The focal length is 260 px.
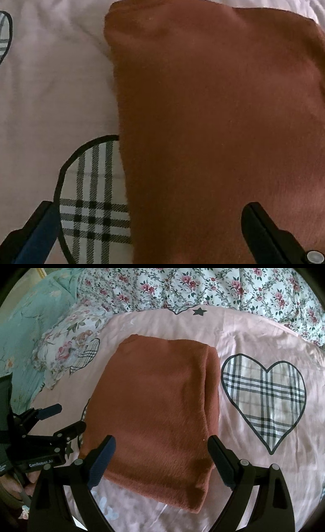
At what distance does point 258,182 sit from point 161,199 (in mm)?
70

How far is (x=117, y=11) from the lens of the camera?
24.6 centimetres

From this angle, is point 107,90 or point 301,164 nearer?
point 301,164

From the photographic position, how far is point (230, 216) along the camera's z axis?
6.37 inches

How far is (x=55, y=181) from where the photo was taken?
7.98 inches

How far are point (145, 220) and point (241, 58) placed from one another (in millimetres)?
161

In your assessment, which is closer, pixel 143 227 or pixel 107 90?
pixel 143 227

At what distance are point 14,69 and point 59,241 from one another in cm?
19.9

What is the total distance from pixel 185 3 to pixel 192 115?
13.3cm

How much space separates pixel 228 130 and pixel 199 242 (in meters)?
0.085

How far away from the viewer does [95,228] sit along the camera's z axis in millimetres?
185

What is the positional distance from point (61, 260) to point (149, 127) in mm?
128

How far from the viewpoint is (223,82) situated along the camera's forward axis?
0.205 m

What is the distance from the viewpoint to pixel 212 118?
0.631ft

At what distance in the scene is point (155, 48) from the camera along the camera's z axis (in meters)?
0.222

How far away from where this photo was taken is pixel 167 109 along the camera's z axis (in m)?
0.197

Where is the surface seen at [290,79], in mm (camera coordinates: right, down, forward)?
(117, -47, 207)

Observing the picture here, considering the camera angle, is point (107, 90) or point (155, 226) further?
point (107, 90)

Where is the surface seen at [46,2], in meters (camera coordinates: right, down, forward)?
(-0.158, -0.178, 0.290)

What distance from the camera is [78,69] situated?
25.2 centimetres

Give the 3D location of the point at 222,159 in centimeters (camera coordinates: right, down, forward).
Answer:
(4.3, 2.0, 17.9)
